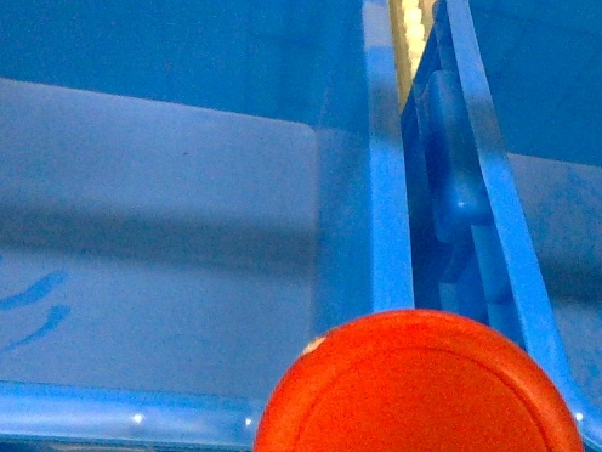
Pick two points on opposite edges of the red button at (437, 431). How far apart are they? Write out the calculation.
Physical size: about 4.2 cm
Opposite edges: (259, 431), (577, 431)
Size in the image = 577 - 259 = 318 px
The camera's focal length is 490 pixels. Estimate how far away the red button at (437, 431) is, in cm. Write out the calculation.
Depth = focal length * physical size / size in the image = 490 * 4.2 / 318 = 6.5 cm
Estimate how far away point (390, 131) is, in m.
0.216
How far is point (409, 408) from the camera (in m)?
0.062
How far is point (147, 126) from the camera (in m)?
0.390
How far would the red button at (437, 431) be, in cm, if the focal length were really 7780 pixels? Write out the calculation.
Depth = focal length * physical size / size in the image = 7780 * 4.2 / 318 = 102.8 cm
